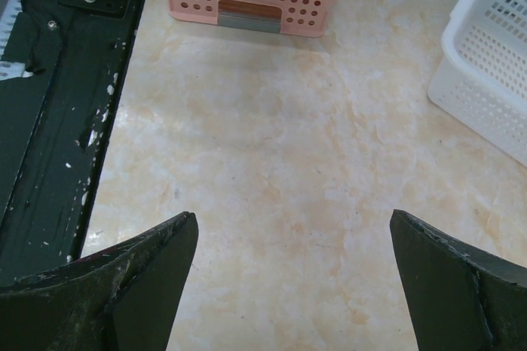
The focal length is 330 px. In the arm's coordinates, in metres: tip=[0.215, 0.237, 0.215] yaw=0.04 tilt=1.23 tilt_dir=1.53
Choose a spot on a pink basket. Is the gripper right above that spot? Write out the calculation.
Pink basket: pixel (300, 8)
Going straight down, the gripper lands at: (250, 261)
Error right in the image ~ 0.043 m
Error up in the image ~ 0.313 m
Image right, in the arm's axes = (cos(yaw), sin(yaw)) = (cos(0.04), sin(0.04)) = (0.999, 0.040)
Image up, in the arm's axes = (-sin(yaw), cos(yaw)) = (-0.040, 0.999)
Move = error right * image right + error up * image up = 0.043 * (0.999, 0.040) + 0.313 * (-0.040, 0.999) = (0.030, 0.314) m
Goal = tip + move = (0.215, 0.237) + (0.030, 0.314) = (0.245, 0.551) m
Distance to move = sqrt(0.030**2 + 0.314**2) = 0.315 m
Lined up (within 0.02 m)? 0.315 >= 0.02, so no
